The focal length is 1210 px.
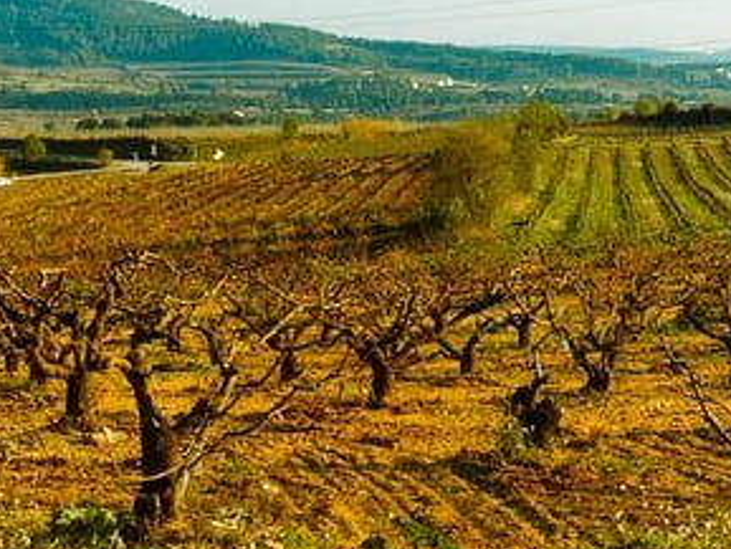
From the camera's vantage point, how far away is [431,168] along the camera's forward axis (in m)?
68.3

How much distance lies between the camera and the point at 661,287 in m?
29.7

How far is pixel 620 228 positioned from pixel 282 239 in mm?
14734

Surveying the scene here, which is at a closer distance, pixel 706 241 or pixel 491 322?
pixel 491 322

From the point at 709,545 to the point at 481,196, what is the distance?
44433 mm

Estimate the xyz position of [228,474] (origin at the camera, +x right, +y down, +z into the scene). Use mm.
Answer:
(-1523, 2276, 14639)

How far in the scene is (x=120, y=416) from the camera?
20.0 metres

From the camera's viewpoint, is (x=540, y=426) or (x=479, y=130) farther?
(x=479, y=130)

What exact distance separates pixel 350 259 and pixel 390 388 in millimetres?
24843

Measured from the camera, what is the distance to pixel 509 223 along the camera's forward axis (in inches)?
2154

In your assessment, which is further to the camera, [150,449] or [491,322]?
[491,322]

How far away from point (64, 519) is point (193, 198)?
62333 mm

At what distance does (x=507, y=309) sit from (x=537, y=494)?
1627 cm

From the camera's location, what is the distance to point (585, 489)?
1376cm

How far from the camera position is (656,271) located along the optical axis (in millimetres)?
30824

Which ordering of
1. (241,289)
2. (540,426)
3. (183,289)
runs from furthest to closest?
(183,289)
(241,289)
(540,426)

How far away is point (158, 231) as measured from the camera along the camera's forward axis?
191ft

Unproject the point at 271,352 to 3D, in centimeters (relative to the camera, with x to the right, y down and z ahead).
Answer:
(-197, 167, 2726)

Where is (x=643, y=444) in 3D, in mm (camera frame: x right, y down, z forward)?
(3740, 2288, 16168)

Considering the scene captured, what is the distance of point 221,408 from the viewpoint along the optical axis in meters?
12.9

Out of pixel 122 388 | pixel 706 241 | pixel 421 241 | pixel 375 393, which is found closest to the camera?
pixel 375 393

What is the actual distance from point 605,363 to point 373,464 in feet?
22.7

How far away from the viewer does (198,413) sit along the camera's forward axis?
12990 mm
